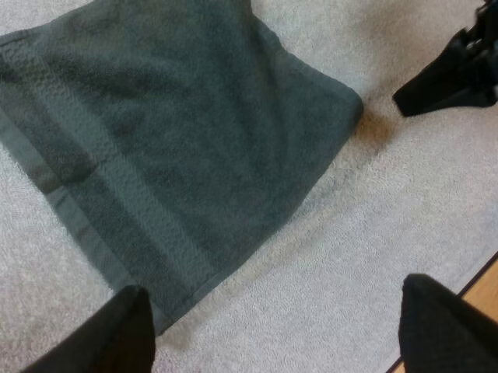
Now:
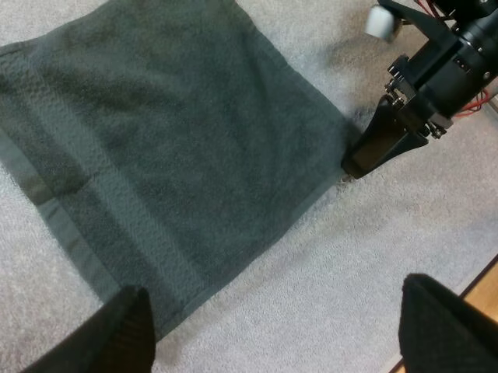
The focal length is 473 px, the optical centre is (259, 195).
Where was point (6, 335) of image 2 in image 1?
[16, 322]
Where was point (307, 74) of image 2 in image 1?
[314, 59]
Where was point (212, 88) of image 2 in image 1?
[218, 74]
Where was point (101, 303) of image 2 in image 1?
[110, 291]
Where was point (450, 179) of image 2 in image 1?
[460, 164]
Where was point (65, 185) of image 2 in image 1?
[73, 173]
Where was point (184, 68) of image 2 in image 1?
[189, 54]
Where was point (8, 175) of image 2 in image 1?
[15, 163]
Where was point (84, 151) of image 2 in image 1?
[91, 138]
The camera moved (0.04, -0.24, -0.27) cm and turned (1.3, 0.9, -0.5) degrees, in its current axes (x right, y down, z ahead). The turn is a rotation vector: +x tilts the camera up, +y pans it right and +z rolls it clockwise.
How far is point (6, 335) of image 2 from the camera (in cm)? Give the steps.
Same point in image 1: (16, 322)
Lens distortion: small
With the camera's turn undone = (16, 322) rotated by (-1.3, -0.9, 0.5) degrees = (4, 332)
Shift in y = 332 - 335 = -3 px, too small to triangulate
Estimated depth ≈ 35.3 cm
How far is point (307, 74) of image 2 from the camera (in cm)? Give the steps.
Same point in image 1: (314, 59)
Lens distortion: small
With the camera's turn undone = (314, 59) rotated by (-1.3, -0.9, 0.5) degrees = (307, 71)
Shift in y = 71 - 74 = -3 px, too small to triangulate
Estimated depth ≈ 50.5 cm
